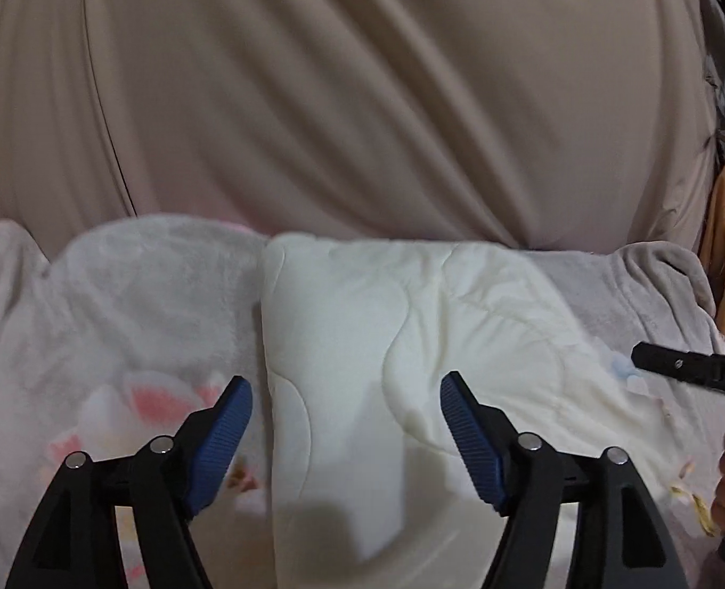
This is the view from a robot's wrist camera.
camera-to-blanket at (95, 317) distance = 26 cm
true distance the surface at (104, 254) to the surface at (319, 93) = 31 cm
depth at the surface at (179, 238) = 34 cm
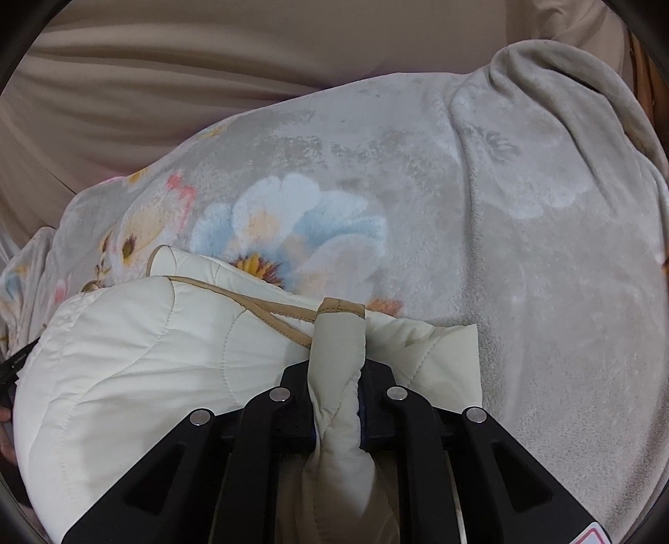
camera-to-surface at (173, 195) distance = 24 cm
true distance the surface at (425, 449) to the surface at (323, 314) = 7 cm
depth at the surface at (304, 280) = 16 cm
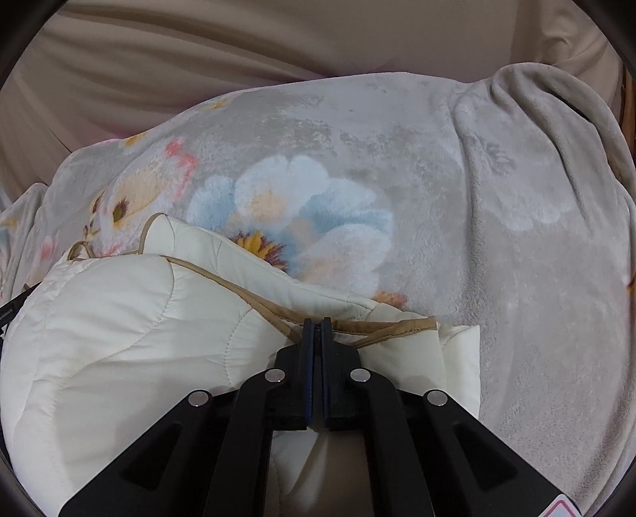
camera-to-surface at (482, 144) distance = 18 cm
true distance the surface at (528, 266) to the blanket at (496, 238) = 3 cm
depth at the blanket at (496, 238) = 13 cm
